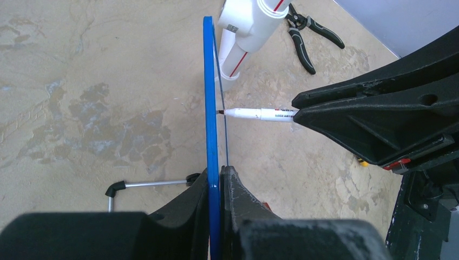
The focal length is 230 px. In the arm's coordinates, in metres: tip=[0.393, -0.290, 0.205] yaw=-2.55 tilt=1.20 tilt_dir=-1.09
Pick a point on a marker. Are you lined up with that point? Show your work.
Marker: pixel (276, 115)
Going straight down, the gripper lands at: (187, 194)
Error right in the image: about 0.044 m
Error up in the image: about 0.045 m
Image right, in the arm's axes = (cos(yaw), sin(yaw)) = (cos(-2.55), sin(-2.55)) = (-0.830, -0.558)
Image up, in the arm's axes = (-sin(yaw), cos(yaw)) = (0.558, -0.830)
Move = error right * image right + error up * image up = 0.044 * (-0.830, -0.558) + 0.045 * (0.558, -0.830) = (-0.011, -0.062) m
Target = tip + move = (0.393, -0.290) + (-0.011, -0.062) = (0.382, -0.352) m
Distance to move = sqrt((-0.011)^2 + (-0.062)^2) = 0.063 m
Lined up (within 0.02 m)? 0.063 >= 0.02, so no
